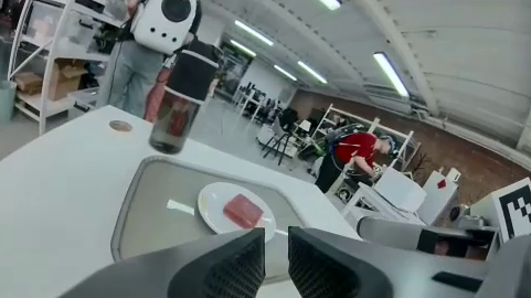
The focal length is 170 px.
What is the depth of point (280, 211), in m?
0.39
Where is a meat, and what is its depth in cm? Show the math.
Pixel: (240, 210)
Edges: (229, 201), (256, 222)
Span in pixels = √((256 − 229)² + (222 − 201)²) = 34 px
Real span ≈ 6.0 cm
Depth = focal length × real span ÷ span in pixels = 170 × 6.0 ÷ 34 = 30.0 cm
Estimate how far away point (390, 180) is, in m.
1.26
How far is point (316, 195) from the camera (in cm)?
61.4
